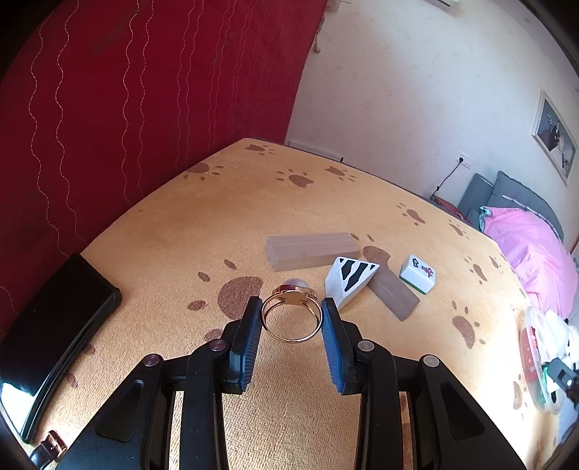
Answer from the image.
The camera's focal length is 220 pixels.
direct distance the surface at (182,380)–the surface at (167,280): 4.0 in
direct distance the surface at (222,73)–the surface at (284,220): 11.8 in
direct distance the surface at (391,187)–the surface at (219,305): 17.0 in
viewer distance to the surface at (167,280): 5.9 in
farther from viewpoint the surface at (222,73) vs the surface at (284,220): The surface at (222,73)
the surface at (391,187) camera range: 17.3 in
